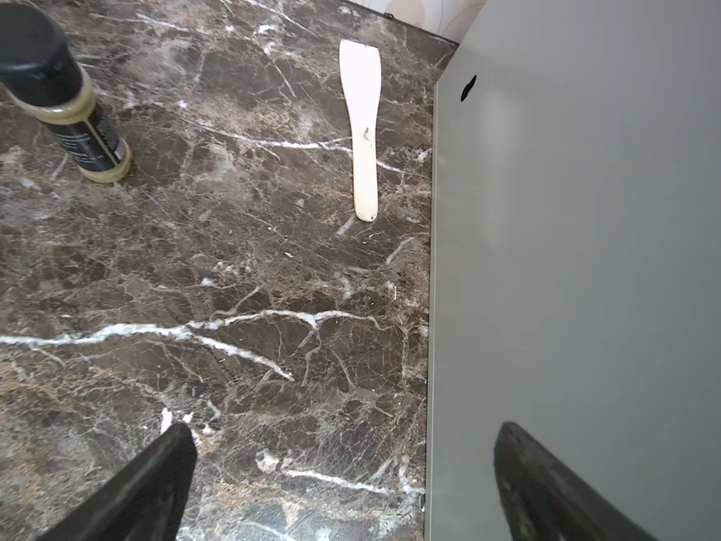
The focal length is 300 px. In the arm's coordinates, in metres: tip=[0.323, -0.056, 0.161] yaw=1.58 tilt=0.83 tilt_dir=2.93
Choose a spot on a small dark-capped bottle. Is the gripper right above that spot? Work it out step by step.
Small dark-capped bottle: pixel (17, 43)
Spot straight below the gripper: (291, 410)
Gap right in the picture ≈ -0.157 m
Gap up in the picture ≈ 0.169 m
Picture right, in the arm's axes = (cos(yaw), sin(yaw)) = (cos(1.58), sin(1.58)) = (-0.009, 1.000)
Picture up, in the arm's axes = (-sin(yaw), cos(yaw)) = (-1.000, -0.009)
Move = gap right × picture right + gap up × picture up = -0.157 × (-0.009, 1.000) + 0.169 × (-1.000, -0.009) = (-0.168, -0.159) m
New position = tip + move = (0.323, -0.056) + (-0.168, -0.159) = (0.155, -0.215) m
Length of the move = √((-0.168)² + (-0.159)²) = 0.231 m
Lined up (within 0.02 m)? 0.231 ≥ 0.02, so no
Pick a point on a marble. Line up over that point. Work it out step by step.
Marble: pixel (198, 291)
Spot straight below the gripper: (291, 410)
Gap right in the picture ≈ -0.078 m
Gap up in the picture ≈ 0.083 m
Picture right, in the arm's axes = (cos(yaw), sin(yaw)) = (cos(1.58), sin(1.58)) = (-0.009, 1.000)
Picture up, in the arm's axes = (-sin(yaw), cos(yaw)) = (-1.000, -0.009)
Move = gap right × picture right + gap up × picture up = -0.078 × (-0.009, 1.000) + 0.083 × (-1.000, -0.009) = (-0.082, -0.079) m
New position = tip + move = (0.323, -0.056) + (-0.082, -0.079) = (0.241, -0.135) m
Length of the move = √((-0.082)² + (-0.079)²) = 0.114 m
Lined up to begin with (within 0.02 m)? 0.114 ≥ 0.02, so no
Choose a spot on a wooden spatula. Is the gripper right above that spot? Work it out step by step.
Wooden spatula: pixel (360, 57)
Spot straight below the gripper: (291, 410)
Gap right in the picture ≈ 0.059 m
Gap up in the picture ≈ 0.352 m
Picture right, in the arm's axes = (cos(yaw), sin(yaw)) = (cos(1.58), sin(1.58)) = (-0.009, 1.000)
Picture up, in the arm's axes = (-sin(yaw), cos(yaw)) = (-1.000, -0.009)
Move = gap right × picture right + gap up × picture up = 0.059 × (-0.009, 1.000) + 0.352 × (-1.000, -0.009) = (-0.353, 0.056) m
New position = tip + move = (0.323, -0.056) + (-0.353, 0.056) = (-0.030, 0.000) m
Length of the move = √((-0.353)² + 0.056²) = 0.357 m
Lined up (within 0.02 m)? 0.357 ≥ 0.02, so no
